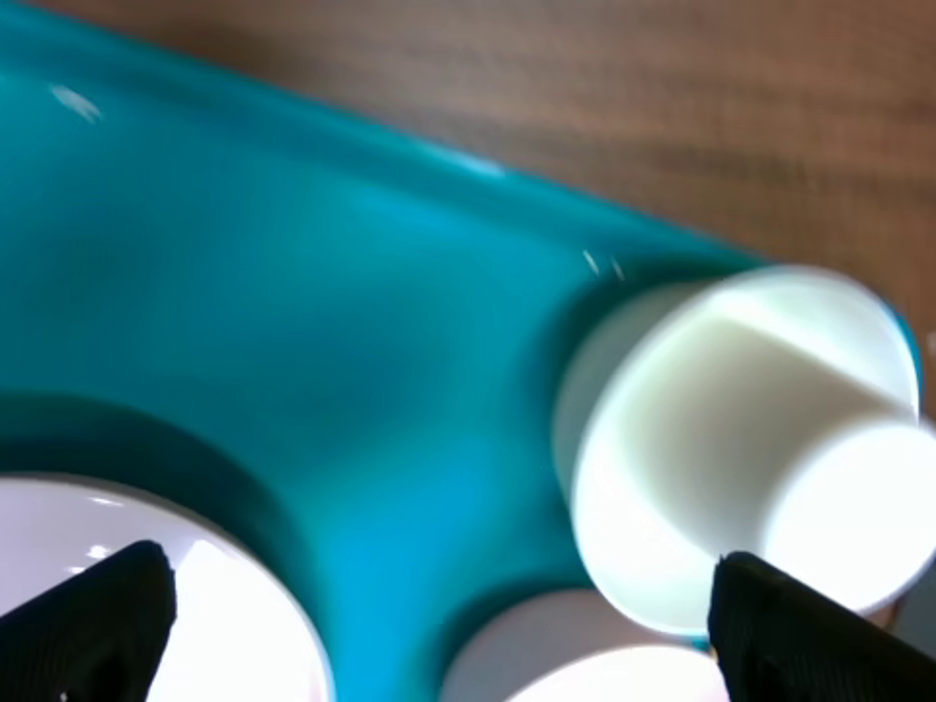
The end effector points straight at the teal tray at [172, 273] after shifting 0.078 meters left and 0.012 meters up.
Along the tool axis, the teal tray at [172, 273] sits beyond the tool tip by 0.103 meters.
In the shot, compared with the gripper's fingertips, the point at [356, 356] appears higher.
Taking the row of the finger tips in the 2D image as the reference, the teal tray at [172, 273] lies above it.
